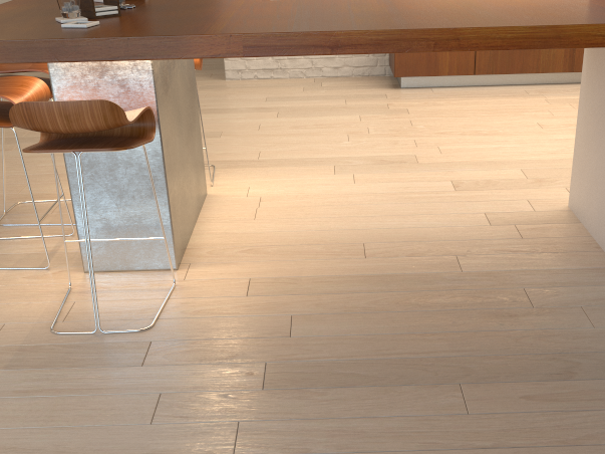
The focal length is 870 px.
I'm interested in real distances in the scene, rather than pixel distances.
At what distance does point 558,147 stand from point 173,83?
8.04ft

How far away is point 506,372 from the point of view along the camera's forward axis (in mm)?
2619

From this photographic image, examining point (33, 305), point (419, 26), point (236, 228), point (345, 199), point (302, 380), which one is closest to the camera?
point (302, 380)

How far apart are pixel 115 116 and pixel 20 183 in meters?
2.18

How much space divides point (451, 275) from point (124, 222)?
50.4 inches

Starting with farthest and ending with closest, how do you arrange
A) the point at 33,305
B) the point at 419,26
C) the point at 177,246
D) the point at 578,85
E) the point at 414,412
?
the point at 578,85 → the point at 177,246 → the point at 33,305 → the point at 419,26 → the point at 414,412

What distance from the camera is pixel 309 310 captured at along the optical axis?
3.11 metres

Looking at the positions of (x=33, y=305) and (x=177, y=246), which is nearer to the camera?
(x=33, y=305)

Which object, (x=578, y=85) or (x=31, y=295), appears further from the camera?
(x=578, y=85)

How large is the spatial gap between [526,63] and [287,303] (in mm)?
4240

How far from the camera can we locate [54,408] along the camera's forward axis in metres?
2.53

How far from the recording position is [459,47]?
9.53ft

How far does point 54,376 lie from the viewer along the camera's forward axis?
272 cm

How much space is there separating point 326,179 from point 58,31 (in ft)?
6.14

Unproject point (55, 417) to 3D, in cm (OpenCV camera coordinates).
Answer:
(-71, 54, 249)

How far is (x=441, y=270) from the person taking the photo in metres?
3.41

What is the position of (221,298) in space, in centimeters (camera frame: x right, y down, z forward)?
(-30, 27, 324)

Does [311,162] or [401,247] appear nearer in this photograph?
[401,247]

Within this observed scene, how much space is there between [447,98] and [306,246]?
3095mm

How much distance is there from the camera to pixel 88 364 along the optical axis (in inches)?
110

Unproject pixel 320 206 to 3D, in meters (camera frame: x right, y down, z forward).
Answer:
(0.09, -0.09, 4.24)

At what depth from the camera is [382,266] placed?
3.48 metres

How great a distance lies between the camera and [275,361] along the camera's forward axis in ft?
9.03
